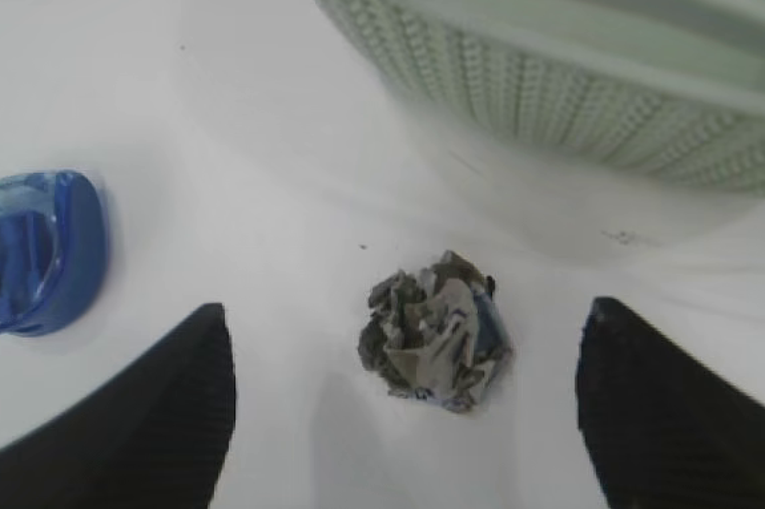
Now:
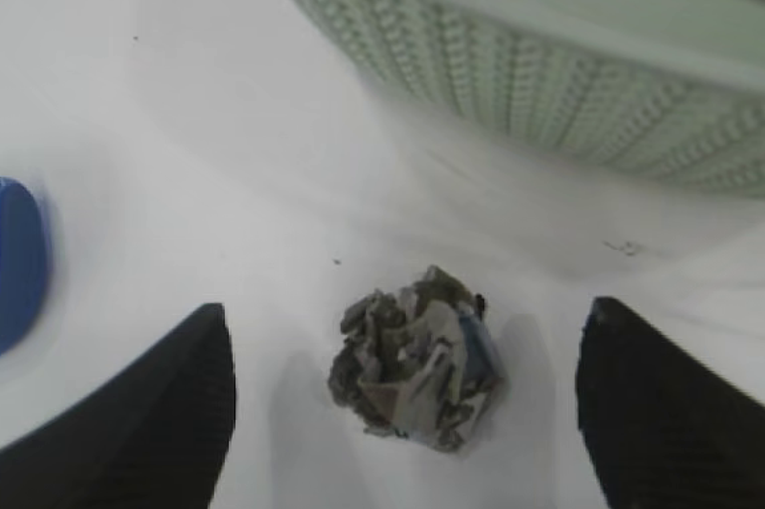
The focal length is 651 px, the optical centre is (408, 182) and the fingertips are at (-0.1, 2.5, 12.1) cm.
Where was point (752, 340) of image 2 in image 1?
[730, 320]
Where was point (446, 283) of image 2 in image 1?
[460, 265]
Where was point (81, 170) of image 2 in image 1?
[136, 165]
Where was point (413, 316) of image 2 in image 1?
[432, 293]
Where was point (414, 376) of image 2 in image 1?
[433, 341]
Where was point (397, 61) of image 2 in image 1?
[421, 73]
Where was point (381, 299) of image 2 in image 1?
[403, 278]
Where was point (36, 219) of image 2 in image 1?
[97, 208]
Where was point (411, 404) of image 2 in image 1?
[431, 366]
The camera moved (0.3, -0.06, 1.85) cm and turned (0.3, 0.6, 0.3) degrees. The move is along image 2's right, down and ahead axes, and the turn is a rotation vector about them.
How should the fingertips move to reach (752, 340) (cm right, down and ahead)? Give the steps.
Same point in image 1: (730, 320)
Lens distortion: small
With the camera's turn undone = (730, 320) rotated by (-0.3, -0.6, -0.3) degrees = (723, 321)
Parallax in x = 723 - 752 = -29 px
Pixels from centre = 723 - 408 = 315 px
Depth = (focal length * move right - pixels from centre * move ahead) / parallax = (651 * 0.3 - 315 * 1.85) / (-29) = (195.3 - 582.75) / (-29) = -387.45 / (-29) = 13.4 cm
Right of the camera = (x - centre x) * depth / focal length = (752 - 408) * 13.4 / 651 = 7.1 cm
Down from the camera = (y - centre y) * depth / focal length = (340 - 182) * 13.4 / 651 = 3.3 cm
Offset = (right, down, depth) - fingertips = (7.1, 3.3, 13.4) - (-0.1, 2.5, 12.1) = (7.2, 0.8, 1.3) cm
Between the fingers? no
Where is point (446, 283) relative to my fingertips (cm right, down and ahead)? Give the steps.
Same point in image 1: (460, 265)
Lens distortion: small
With the camera's turn undone = (460, 265) rotated by (-0.3, -0.6, -0.3) degrees = (454, 268)
Parallax in y = 268 - 283 = -15 px
Pixels from centre = 268 - 182 = 86 px
Depth = (focal length * move down - pixels from centre * move ahead) / parallax = (651 * (-0.06) - 86 * 1.85) / (-15) = (-39.06 - 159.1) / (-15) = -198.16 / (-15) = 13.2 cm
Right of the camera = (x - centre x) * depth / focal length = (446 - 408) * 13.2 / 651 = 0.8 cm
Down from the camera = (y - centre y) * depth / focal length = (283 - 182) * 13.2 / 651 = 2.0 cm
Offset = (right, down, depth) - fingertips = (0.8, 2.0, 13.2) - (-0.1, 2.5, 12.1) = (0.9, -0.5, 1.1) cm
Between the fingers? maybe
